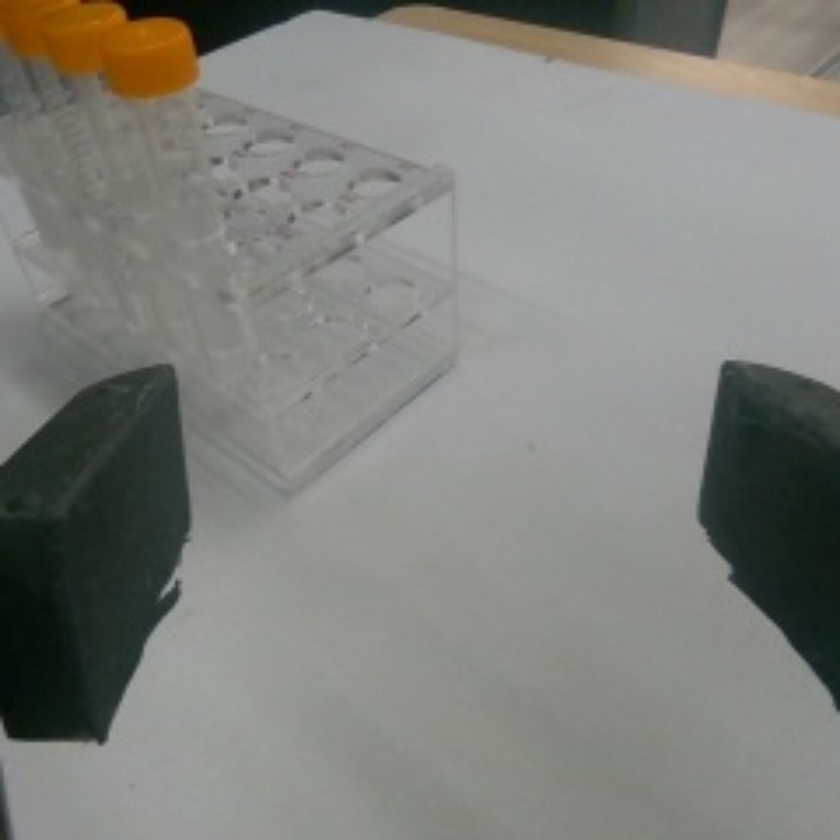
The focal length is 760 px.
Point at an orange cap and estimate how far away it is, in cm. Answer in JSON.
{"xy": [152, 68], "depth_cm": 17.0}
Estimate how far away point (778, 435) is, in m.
0.087
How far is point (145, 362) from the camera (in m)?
0.277
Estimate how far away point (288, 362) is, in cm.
23.5
